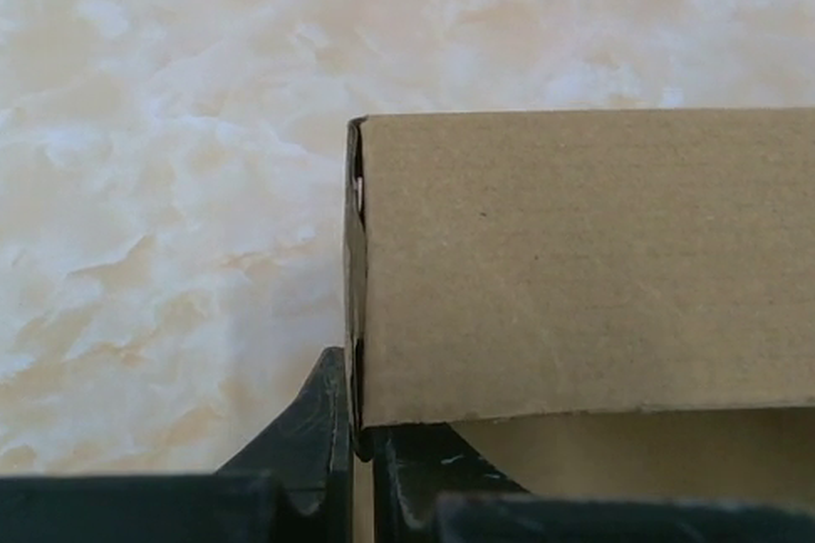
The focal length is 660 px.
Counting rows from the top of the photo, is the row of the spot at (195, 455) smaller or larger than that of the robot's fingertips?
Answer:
The row number is larger for the spot at (195, 455).
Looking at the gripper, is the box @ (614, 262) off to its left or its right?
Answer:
With the gripper as reference, the box @ (614, 262) sits to the right.
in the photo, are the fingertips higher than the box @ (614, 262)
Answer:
No.
